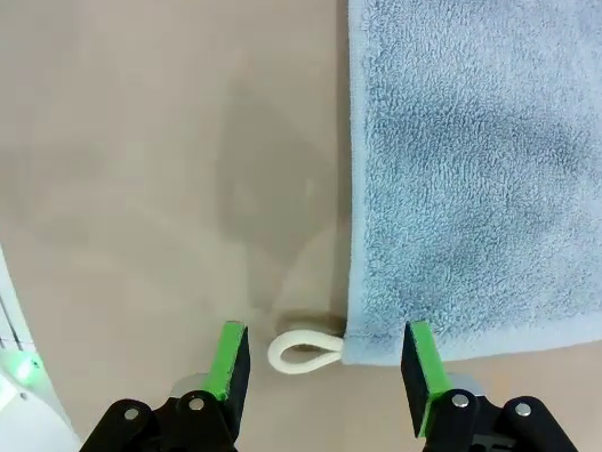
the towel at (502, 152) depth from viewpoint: 5.6 inches
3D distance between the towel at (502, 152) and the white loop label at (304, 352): 4.6 inches
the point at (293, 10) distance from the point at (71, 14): 3.4 inches
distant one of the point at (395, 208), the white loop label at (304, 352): the white loop label at (304, 352)
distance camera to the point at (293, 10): 5.0 inches
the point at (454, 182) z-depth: 5.8 inches
